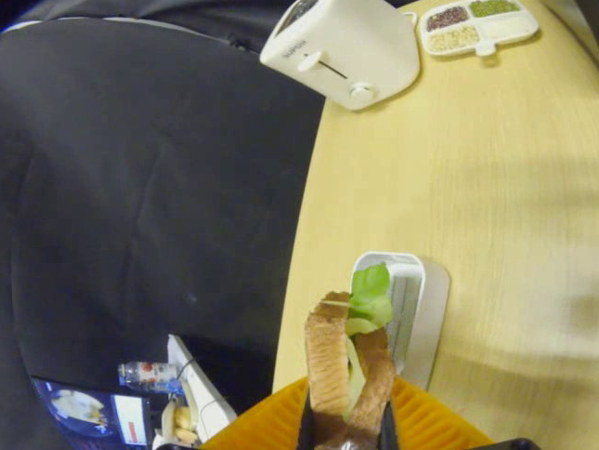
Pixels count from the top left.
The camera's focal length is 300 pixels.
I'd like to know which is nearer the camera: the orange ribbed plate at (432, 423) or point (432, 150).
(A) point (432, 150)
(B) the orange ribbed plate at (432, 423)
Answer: B
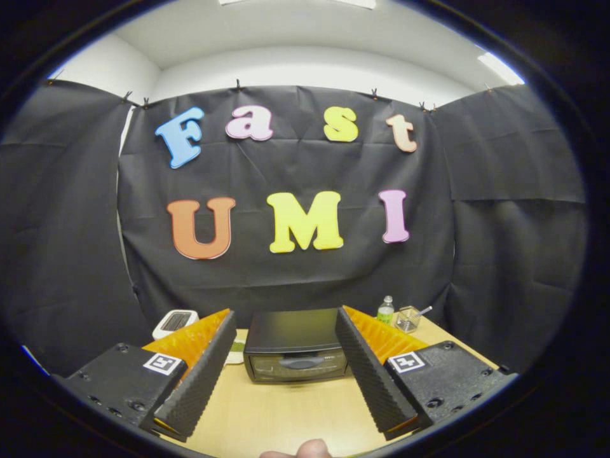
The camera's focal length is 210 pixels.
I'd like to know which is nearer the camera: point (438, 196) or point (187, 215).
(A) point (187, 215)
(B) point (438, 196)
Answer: A
